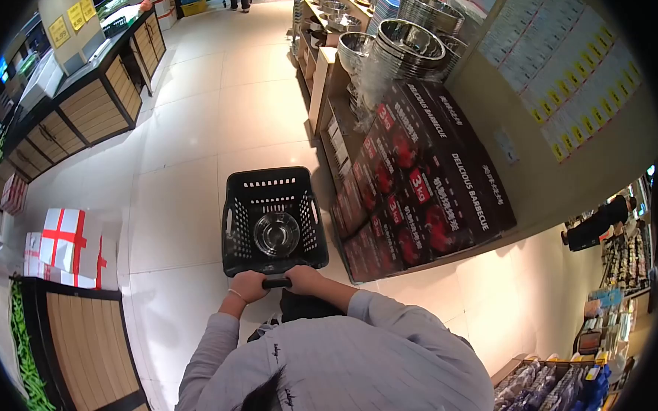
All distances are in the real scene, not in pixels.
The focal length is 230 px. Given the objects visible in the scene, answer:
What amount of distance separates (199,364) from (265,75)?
225.0cm

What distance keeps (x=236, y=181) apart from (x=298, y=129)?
906mm

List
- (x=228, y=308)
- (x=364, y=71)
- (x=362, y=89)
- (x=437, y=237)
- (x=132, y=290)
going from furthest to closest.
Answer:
(x=132, y=290) → (x=362, y=89) → (x=364, y=71) → (x=437, y=237) → (x=228, y=308)

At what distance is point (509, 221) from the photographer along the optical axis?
459 mm

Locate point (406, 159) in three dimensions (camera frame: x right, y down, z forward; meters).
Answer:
(0.220, -0.130, 0.615)

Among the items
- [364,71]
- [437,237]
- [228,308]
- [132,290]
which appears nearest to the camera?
[228,308]

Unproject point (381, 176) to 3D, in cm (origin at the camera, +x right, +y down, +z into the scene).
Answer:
(18.2, -10.2, 78.3)

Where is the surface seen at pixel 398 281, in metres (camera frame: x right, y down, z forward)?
(0.490, 0.529, 1.498)

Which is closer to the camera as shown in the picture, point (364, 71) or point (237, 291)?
point (237, 291)

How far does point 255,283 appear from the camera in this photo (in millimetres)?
515

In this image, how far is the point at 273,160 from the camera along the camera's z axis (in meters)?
1.619

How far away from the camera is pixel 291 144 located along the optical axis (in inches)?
66.88

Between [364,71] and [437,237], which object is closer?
[437,237]

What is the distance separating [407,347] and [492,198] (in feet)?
1.464

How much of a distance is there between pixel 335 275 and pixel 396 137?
3.254 ft

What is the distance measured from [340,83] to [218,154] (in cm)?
101.7

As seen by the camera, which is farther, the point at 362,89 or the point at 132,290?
the point at 132,290

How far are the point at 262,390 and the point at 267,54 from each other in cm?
253.6

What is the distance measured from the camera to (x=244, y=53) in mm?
1878

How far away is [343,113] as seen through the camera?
1299 mm

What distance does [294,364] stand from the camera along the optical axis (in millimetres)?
236

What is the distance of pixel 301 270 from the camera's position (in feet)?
1.796

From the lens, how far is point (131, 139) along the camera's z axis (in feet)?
4.823
